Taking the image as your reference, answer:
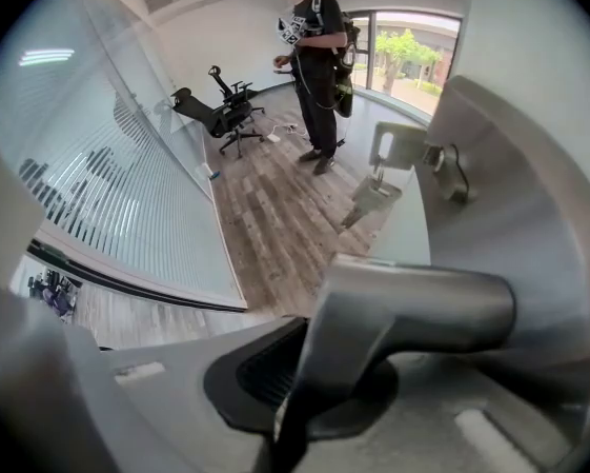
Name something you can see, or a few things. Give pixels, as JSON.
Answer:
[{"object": "metal lever handle", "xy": [420, 306]}]

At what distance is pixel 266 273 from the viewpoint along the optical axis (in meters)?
1.137

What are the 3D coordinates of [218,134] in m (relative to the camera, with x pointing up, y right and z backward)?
(1.273, -0.981, -1.709)

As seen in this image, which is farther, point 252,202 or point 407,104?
point 407,104

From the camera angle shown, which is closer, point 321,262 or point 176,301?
point 176,301

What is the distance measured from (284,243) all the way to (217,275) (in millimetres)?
533

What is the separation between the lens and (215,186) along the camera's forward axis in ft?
5.518

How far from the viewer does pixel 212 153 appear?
2.091m

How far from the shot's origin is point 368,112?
198.7 centimetres

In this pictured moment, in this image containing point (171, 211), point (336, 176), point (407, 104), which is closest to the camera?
point (171, 211)

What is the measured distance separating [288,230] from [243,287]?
1.817 feet

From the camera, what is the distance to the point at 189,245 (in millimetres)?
775

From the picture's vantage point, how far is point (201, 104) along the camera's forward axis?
1.480 metres

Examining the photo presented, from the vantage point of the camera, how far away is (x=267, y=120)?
225.0 cm

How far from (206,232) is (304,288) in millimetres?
792

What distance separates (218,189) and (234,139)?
0.824 metres

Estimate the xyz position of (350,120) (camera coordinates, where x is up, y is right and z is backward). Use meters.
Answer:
(1.680, 0.776, -1.906)

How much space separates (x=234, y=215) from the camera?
1.432 metres
